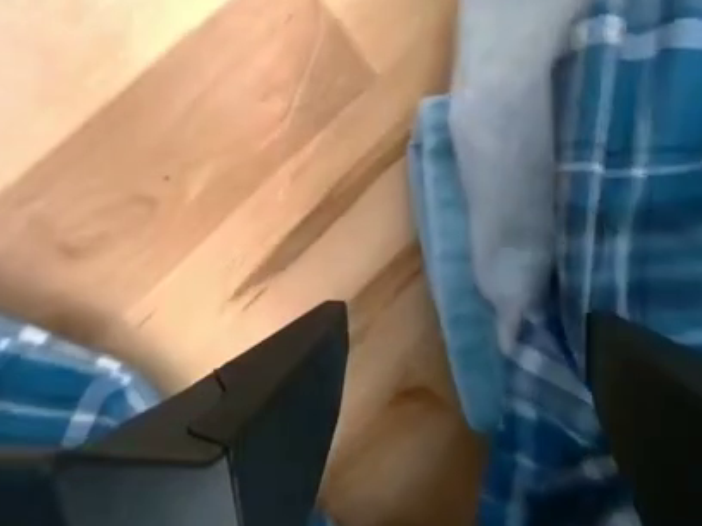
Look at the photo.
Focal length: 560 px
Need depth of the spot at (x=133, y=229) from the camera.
16.0 centimetres
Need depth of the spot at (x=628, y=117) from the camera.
12.4 centimetres
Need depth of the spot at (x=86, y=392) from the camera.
16.2 centimetres
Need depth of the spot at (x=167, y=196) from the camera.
16.1 centimetres
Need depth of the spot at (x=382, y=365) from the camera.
20.7 centimetres
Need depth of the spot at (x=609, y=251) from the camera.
13.0 centimetres
